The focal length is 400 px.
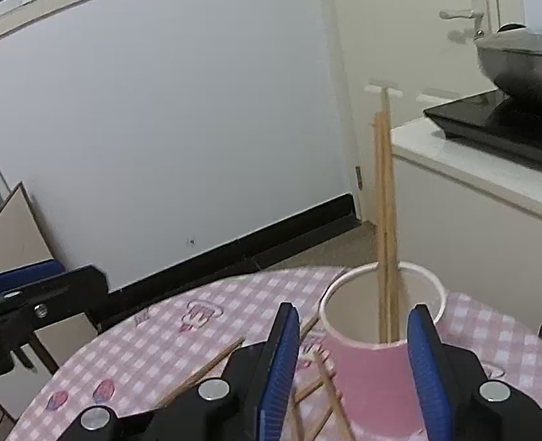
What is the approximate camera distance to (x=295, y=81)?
1.633 meters

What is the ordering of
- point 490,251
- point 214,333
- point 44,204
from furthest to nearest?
point 44,204 → point 490,251 → point 214,333

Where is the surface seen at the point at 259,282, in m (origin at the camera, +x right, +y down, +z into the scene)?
(-0.014, 0.073, 0.480)

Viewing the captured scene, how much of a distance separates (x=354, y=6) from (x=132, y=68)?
2.847 ft

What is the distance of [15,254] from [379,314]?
121.6 centimetres

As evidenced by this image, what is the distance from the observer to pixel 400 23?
113.8 centimetres

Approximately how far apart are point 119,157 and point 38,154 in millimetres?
347

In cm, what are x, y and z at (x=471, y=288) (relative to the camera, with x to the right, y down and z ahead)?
(28.4, 9.9, 52.1)

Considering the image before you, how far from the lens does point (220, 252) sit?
1.802m

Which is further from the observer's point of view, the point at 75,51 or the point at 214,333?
the point at 75,51

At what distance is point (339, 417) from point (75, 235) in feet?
5.101

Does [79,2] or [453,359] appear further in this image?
[79,2]

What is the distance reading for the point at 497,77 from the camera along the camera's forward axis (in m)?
0.486

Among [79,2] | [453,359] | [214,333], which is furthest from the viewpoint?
[79,2]

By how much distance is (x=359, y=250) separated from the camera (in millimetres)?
1713

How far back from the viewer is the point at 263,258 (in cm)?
183.7

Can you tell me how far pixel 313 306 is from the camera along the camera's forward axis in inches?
16.35

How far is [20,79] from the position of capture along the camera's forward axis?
1271 mm

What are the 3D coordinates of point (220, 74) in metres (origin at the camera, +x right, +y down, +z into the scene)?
(-0.218, -0.572, 1.528)

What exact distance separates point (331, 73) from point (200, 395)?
1.737m

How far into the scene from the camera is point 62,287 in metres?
0.157

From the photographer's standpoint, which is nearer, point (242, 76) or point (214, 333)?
point (214, 333)

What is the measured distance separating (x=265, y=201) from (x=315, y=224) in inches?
11.07
